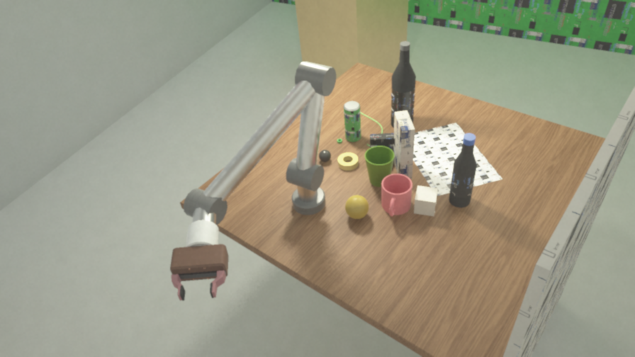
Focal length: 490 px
Report the depth value at the bottle near (463, 173). Answer: ~130 cm.
What's the range from the camera to the box near (403, 143)? Answer: ~139 cm.
Estimate the distance from the camera to the mug near (395, 200). Answer: ~135 cm.
